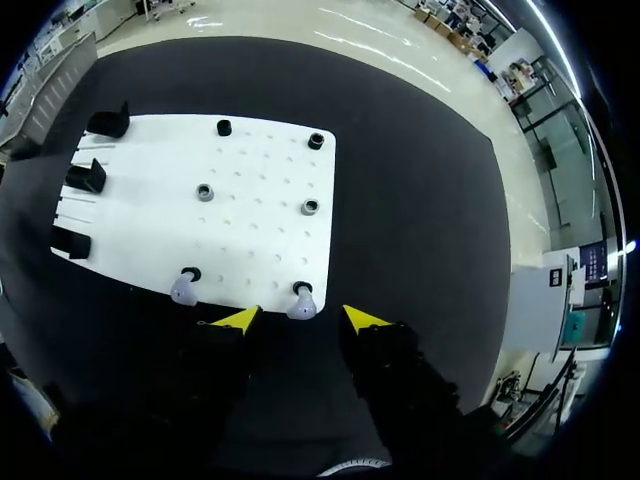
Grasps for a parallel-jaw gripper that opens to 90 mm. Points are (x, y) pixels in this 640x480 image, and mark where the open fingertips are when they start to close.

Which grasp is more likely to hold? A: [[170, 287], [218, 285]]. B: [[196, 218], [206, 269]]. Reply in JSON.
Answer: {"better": "A", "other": "misses"}

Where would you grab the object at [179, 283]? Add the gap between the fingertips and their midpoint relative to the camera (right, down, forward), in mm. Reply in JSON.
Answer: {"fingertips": [[170, 286], [214, 280]], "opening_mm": 35, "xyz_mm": [-80, 34, 128]}

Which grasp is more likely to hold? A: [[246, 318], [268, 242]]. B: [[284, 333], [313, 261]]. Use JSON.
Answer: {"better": "B", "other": "misses"}

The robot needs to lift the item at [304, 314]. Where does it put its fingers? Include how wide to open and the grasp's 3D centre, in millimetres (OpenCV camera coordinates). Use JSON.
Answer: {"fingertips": [[276, 285], [321, 310]], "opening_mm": 37, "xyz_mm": [-6, 45, 143]}

